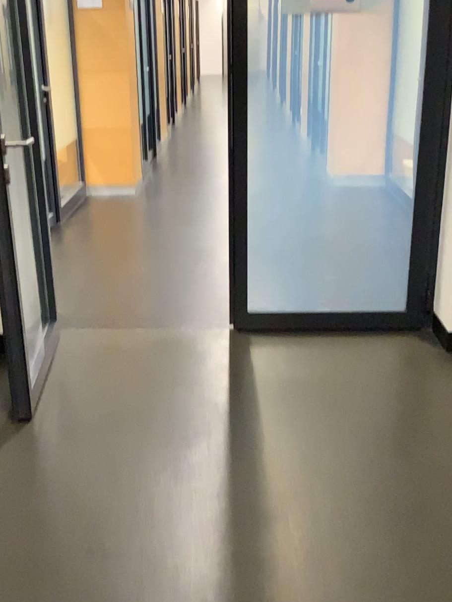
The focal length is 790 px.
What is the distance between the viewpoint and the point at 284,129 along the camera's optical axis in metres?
3.55

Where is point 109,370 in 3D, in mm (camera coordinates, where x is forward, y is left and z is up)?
(3507, 521, -314)

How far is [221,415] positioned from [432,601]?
3.98 ft

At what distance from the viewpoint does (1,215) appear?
269 cm

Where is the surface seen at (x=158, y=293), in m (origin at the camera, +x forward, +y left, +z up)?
(4.53, 0.39, 0.05)

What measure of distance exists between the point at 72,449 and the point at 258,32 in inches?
75.5

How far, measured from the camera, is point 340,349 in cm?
374

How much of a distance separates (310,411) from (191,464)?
0.60 metres

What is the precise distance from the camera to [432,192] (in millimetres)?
3638

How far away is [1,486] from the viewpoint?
8.53ft

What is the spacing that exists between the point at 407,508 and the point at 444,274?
56.5 inches

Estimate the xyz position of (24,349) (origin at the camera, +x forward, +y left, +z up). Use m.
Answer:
(3.32, 0.86, -0.20)

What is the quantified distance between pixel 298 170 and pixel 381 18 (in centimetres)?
73

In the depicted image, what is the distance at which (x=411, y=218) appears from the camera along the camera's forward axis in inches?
146

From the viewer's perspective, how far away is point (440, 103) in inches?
137

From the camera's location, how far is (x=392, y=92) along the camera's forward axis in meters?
3.48

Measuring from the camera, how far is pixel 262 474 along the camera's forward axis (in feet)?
8.74

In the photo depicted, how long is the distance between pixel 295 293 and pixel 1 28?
191cm
